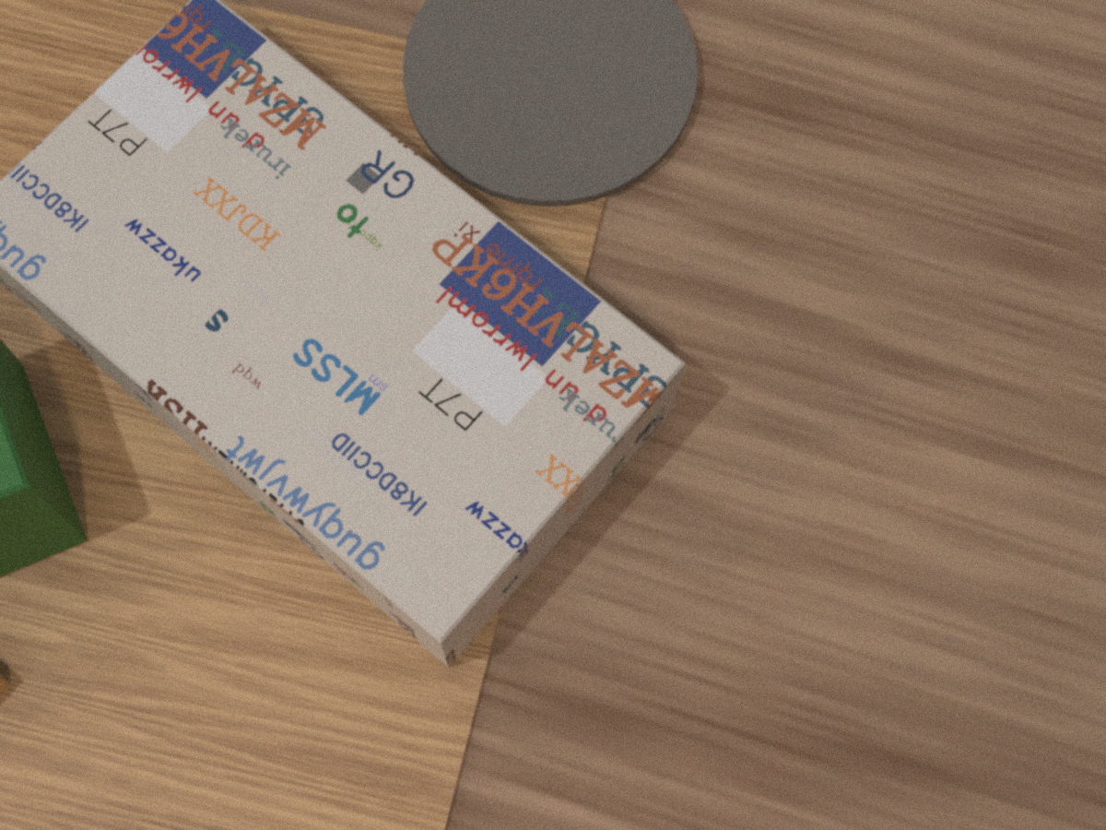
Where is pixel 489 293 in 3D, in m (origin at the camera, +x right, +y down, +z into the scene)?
(-0.017, -0.033, 0.445)

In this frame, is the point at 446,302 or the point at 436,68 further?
the point at 436,68

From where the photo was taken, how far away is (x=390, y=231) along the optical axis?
0.451 m

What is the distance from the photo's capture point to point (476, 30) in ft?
1.669

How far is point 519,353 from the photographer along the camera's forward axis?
0.440 metres

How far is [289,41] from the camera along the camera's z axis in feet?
1.679

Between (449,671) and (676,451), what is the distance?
90mm

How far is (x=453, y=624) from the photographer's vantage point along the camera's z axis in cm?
41.7

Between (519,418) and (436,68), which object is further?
(436,68)

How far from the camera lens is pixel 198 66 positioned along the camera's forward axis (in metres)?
0.467

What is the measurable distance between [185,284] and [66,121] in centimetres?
6.1

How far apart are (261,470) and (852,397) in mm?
171

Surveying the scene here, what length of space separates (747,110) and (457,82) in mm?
89

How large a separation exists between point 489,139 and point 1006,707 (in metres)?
0.222

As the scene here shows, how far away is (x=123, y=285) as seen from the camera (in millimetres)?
445

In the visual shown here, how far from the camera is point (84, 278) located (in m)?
0.446

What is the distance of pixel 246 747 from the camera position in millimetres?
443

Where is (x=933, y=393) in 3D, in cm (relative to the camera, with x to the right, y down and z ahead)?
(11.0, -0.6, 47.9)

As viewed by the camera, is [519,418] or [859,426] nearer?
[519,418]

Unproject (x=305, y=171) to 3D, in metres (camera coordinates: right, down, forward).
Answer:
(-0.069, -0.067, 0.457)

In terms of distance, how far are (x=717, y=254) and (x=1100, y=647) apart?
156 millimetres
